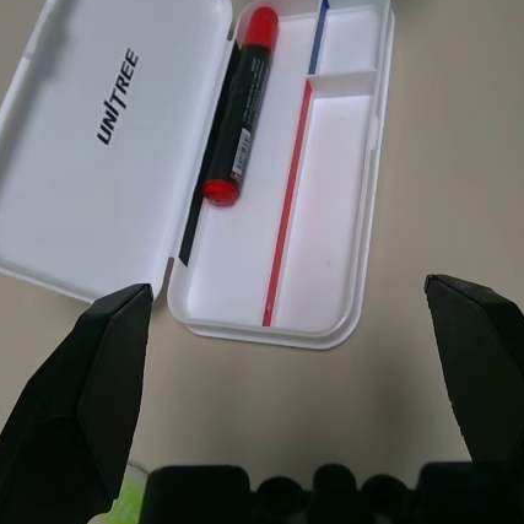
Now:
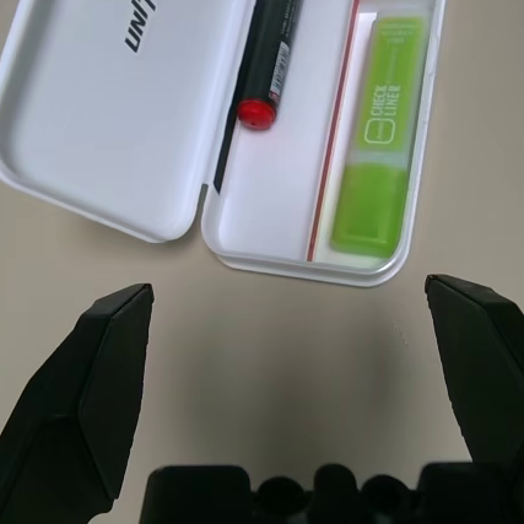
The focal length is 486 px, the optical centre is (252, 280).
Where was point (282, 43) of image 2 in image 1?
[244, 129]
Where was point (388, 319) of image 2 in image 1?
[344, 380]
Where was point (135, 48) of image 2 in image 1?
[106, 141]
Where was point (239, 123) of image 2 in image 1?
[207, 201]
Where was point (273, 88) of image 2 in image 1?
[235, 169]
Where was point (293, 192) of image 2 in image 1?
[254, 262]
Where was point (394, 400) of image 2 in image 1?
[351, 460]
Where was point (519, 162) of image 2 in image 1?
[460, 227]
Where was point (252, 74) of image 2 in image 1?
[214, 158]
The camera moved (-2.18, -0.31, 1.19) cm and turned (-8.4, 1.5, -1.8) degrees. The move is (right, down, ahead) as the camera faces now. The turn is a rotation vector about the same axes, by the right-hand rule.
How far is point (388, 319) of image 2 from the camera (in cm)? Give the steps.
In image 1: (344, 380)
Lens distortion: small
With the camera's turn undone = (344, 380) rotated by (8.4, -1.5, 1.8) degrees = (327, 310)
Parallax in x = 327 − 388 = -61 px
Pixels from centre = 327 − 252 = 75 px
Depth = (focal length × move right − pixels from centre × move ahead) / parallax = (486 × (-2.18) − 75 × 1.19) / (-61) = (-1059.48 − 89.25) / (-61) = -1148.73 / (-61) = 18.8 cm
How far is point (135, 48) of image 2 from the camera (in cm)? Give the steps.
In image 1: (106, 141)
Lens distortion: small
With the camera's turn undone = (106, 141) rotated by (8.4, -1.5, 1.8) degrees = (89, 53)
Parallax in x = 89 − 135 = -46 px
Pixels from centre = 89 − 252 = -163 px
Depth = (focal length × move right − pixels from centre × move ahead) / parallax = (486 × (-2.18) − (-163) × 1.19) / (-46) = (-1059.48 − (-193.97)) / (-46) = -865.51 / (-46) = 18.8 cm
